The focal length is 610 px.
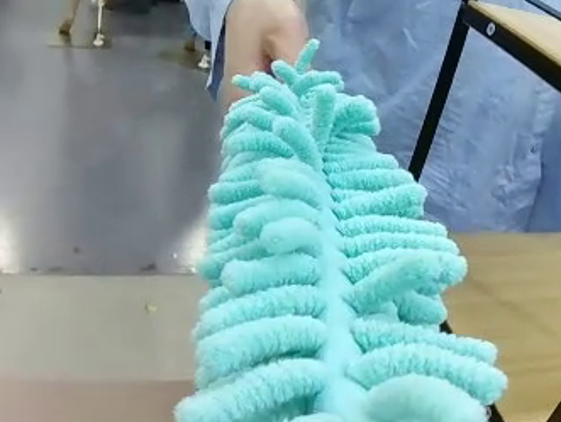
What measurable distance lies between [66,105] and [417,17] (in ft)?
7.738

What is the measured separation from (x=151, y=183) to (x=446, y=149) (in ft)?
5.716

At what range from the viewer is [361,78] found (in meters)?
0.649

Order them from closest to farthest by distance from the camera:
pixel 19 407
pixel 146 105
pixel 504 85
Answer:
pixel 19 407 → pixel 504 85 → pixel 146 105

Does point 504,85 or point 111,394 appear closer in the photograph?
point 111,394

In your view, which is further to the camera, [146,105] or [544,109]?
[146,105]

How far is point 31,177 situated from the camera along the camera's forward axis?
84.84 inches

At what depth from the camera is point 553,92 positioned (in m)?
0.636

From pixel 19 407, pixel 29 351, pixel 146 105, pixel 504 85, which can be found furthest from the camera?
pixel 146 105

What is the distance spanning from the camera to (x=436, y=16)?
1.920ft

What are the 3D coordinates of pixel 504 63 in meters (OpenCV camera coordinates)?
(0.236, -0.157, 0.606)

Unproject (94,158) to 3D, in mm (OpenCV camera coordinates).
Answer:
(-735, -207, 2329)

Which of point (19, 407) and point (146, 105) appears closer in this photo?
point (19, 407)

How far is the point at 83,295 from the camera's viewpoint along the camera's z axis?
1.709 metres

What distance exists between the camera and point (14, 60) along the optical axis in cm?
299.2

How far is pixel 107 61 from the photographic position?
313.3 cm

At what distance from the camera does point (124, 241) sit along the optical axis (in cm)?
195.3

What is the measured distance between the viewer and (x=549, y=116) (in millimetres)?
649

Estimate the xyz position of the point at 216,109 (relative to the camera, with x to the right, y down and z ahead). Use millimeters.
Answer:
(-307, -481, 2855)

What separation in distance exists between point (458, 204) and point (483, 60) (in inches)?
6.52

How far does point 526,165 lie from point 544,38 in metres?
0.391

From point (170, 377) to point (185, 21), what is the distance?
9.539 ft

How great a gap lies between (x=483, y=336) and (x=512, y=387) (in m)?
0.044
